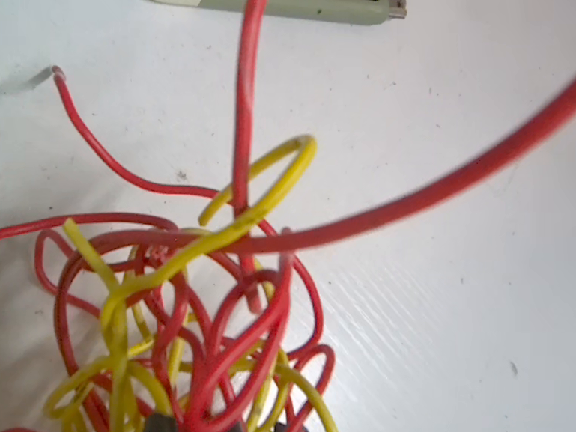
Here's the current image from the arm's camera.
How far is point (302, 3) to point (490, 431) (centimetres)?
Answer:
20.5 centimeters
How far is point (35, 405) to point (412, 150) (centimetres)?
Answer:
21.1 centimeters
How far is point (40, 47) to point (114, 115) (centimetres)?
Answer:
3.9 centimeters
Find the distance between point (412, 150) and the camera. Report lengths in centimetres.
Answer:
27.9 centimeters
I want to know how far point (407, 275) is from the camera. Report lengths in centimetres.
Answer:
25.3 centimeters
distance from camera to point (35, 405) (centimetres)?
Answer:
15.3 centimeters
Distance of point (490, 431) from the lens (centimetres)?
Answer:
25.6 centimeters
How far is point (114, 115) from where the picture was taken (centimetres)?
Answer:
19.0 centimeters
